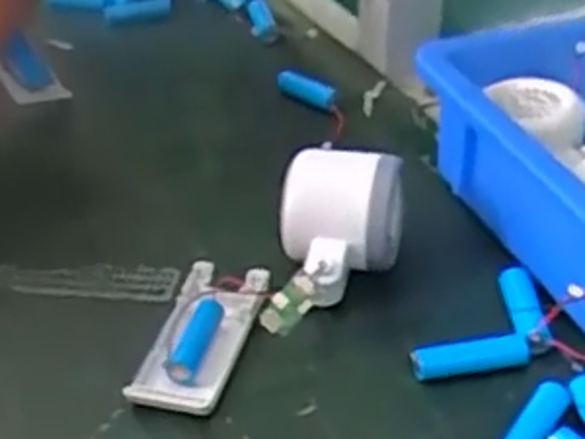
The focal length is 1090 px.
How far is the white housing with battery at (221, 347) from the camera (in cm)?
51.7
